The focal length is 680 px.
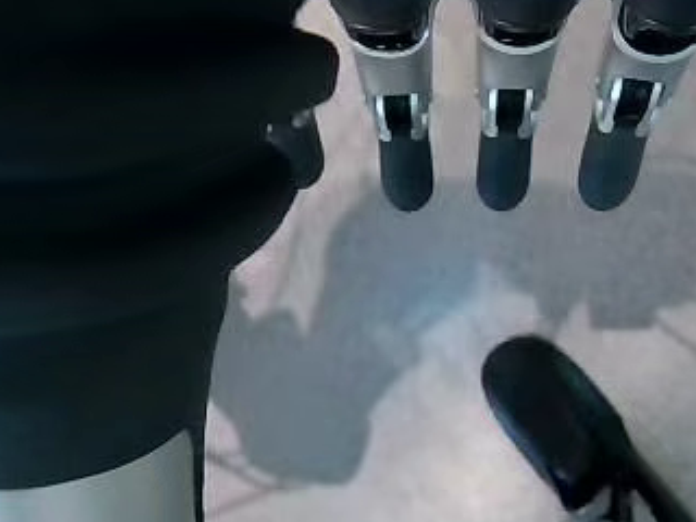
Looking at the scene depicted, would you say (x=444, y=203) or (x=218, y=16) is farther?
(x=444, y=203)

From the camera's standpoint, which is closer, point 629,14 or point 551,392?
point 629,14

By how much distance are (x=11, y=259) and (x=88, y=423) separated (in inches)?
1.75

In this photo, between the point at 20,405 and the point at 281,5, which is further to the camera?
the point at 20,405

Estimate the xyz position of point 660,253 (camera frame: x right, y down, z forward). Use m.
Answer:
(0.225, -0.006, 0.484)

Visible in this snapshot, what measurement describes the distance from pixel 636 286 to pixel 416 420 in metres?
0.195

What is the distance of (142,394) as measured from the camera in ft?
0.338

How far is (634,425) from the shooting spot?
474 millimetres

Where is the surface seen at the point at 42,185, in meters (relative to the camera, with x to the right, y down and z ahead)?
(-0.025, -0.006, 0.063)

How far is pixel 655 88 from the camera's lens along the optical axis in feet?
0.512

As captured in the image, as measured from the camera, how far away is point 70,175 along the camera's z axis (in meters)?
0.063

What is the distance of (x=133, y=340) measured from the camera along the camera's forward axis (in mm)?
96

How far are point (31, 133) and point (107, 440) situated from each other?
0.194ft

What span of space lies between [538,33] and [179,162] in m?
0.110

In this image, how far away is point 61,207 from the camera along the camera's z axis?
66mm

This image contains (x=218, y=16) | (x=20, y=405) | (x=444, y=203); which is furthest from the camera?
(x=444, y=203)

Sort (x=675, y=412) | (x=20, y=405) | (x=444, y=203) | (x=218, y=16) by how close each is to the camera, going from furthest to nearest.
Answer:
(x=444, y=203) > (x=675, y=412) > (x=20, y=405) > (x=218, y=16)

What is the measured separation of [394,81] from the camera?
0.163m

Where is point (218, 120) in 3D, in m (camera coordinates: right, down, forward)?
(-0.012, -0.013, 0.069)

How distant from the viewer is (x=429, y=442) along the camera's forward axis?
1.717ft

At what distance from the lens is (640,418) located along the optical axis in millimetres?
473

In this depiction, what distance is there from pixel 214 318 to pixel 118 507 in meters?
0.052

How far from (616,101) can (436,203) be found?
38.8 centimetres
